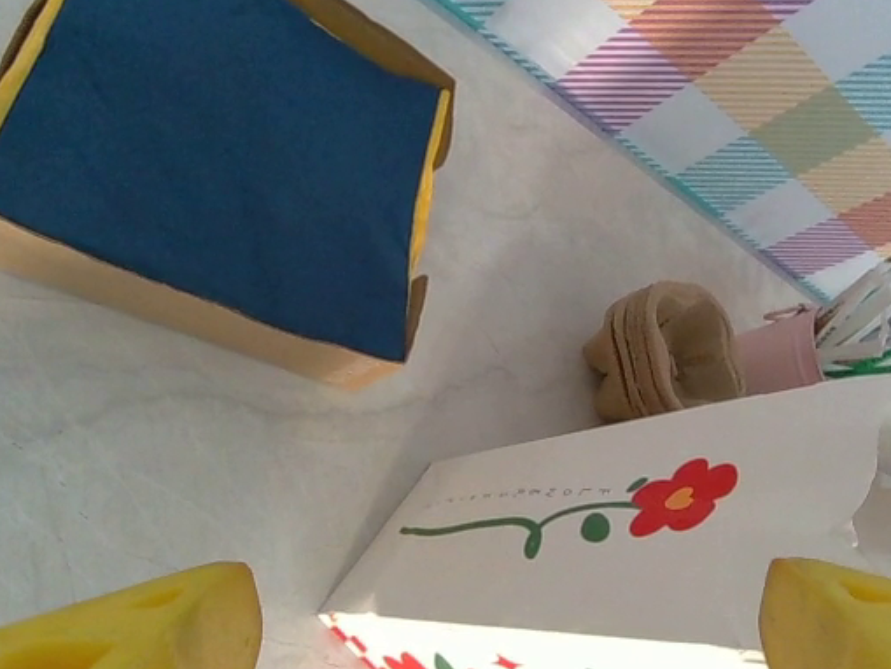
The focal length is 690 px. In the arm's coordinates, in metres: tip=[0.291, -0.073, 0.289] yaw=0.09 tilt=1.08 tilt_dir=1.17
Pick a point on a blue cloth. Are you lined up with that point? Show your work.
Blue cloth: pixel (195, 137)
Going straight down, the gripper lands at: (66, 637)
Error right in the image ≈ -0.005 m, ignoring height (the point only appears right of the landing spot because of the viewpoint)
Error up in the image ≈ 0.227 m
Image right, in the arm's axes = (cos(yaw), sin(yaw)) = (cos(0.09), sin(0.09)) = (0.996, 0.090)
Image up, in the arm's axes = (-sin(yaw), cos(yaw)) = (-0.090, 0.996)
Move = error right · image right + error up · image up = -0.005 · (0.996, 0.090) + 0.227 · (-0.090, 0.996) = (-0.025, 0.226) m
New position = tip + move = (0.291, -0.073) + (-0.025, 0.226) = (0.266, 0.153) m
Distance to move = √((-0.025)² + 0.226²) = 0.227 m
Lined up (within 0.02 m)? 0.227 ≥ 0.02, so no
